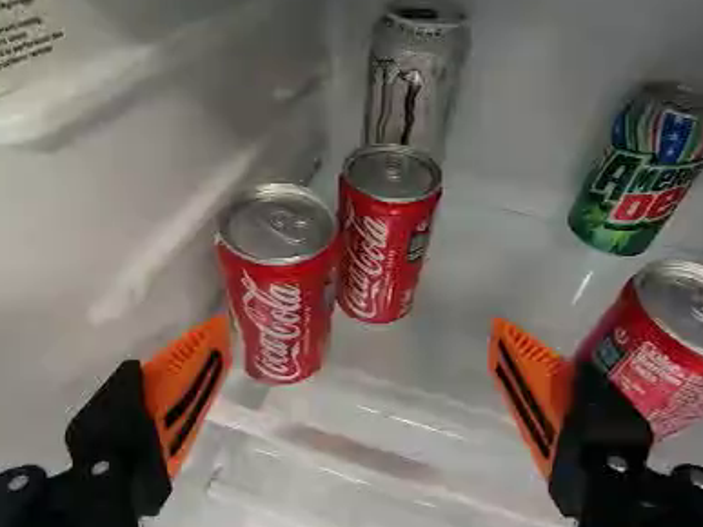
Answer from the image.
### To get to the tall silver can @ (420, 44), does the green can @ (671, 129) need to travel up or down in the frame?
Up.

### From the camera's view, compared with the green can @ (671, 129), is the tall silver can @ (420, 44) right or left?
Left.

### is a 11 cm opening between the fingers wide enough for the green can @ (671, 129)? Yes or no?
Yes.

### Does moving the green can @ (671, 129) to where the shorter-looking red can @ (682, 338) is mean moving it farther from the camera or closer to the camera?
Closer.

